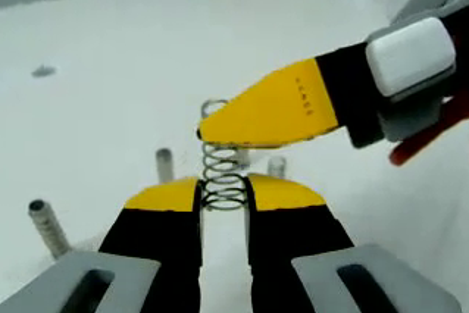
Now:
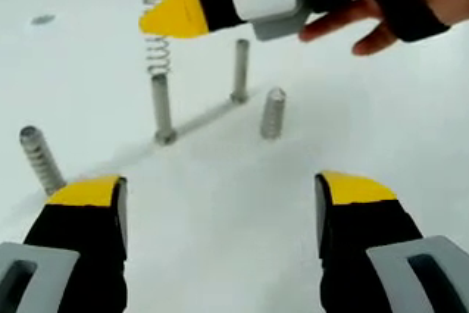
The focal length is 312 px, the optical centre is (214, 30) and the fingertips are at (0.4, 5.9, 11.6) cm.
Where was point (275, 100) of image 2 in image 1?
[277, 166]
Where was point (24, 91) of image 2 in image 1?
[26, 150]
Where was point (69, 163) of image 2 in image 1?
[74, 231]
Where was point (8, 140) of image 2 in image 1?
[12, 206]
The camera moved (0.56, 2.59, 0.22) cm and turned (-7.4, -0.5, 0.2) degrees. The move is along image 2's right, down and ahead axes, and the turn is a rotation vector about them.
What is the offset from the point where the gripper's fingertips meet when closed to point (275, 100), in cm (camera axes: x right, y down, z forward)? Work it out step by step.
Match in image 1: (277, 166)
Lens distortion: too large to triangulate
Estimated depth ≈ 24.4 cm
Right of the camera ≈ 4.9 cm
Down from the camera ≈ 5.7 cm
Offset = (right, down, depth) − fingertips = (4.9, 5.7, 24.4) − (0.4, 5.9, 11.6) = (4.5, -0.2, 12.8) cm
Would the fingertips close on that exact spot? no
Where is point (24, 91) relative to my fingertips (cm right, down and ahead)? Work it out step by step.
Match in image 1: (26, 150)
Lens distortion: too large to triangulate
Estimated depth ≈ 27.3 cm
Right of the camera ≈ -19.6 cm
Down from the camera ≈ 6.3 cm
Offset = (right, down, depth) − fingertips = (-19.6, 6.3, 27.3) − (0.4, 5.9, 11.6) = (-20.0, 0.4, 15.7) cm
Would the fingertips close on that exact spot? no
